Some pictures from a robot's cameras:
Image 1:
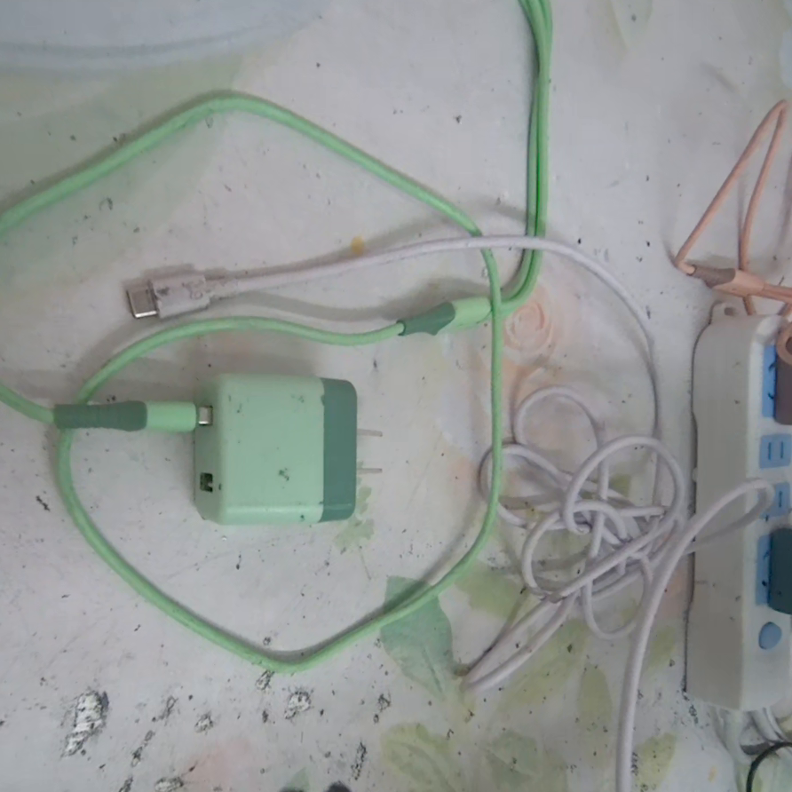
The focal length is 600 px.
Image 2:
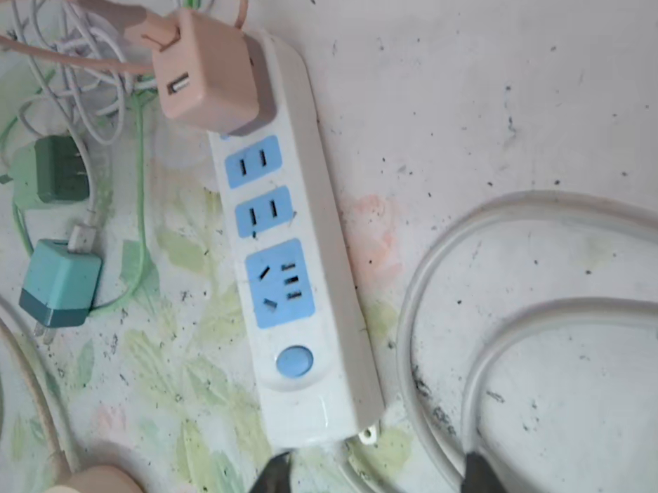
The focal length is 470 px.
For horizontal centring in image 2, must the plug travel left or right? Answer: right
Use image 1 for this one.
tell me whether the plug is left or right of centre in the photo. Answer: left
